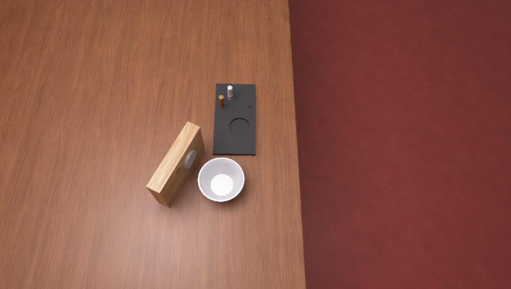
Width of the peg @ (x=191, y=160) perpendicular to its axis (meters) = 0.044
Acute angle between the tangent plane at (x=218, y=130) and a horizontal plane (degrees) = 0
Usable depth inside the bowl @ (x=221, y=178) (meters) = 0.042
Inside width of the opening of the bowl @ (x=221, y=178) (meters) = 0.098
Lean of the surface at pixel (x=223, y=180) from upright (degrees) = 90
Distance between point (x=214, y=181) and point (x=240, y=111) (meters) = 0.197
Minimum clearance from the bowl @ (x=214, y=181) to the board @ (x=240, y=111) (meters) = 0.036
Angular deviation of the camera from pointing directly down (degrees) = 25
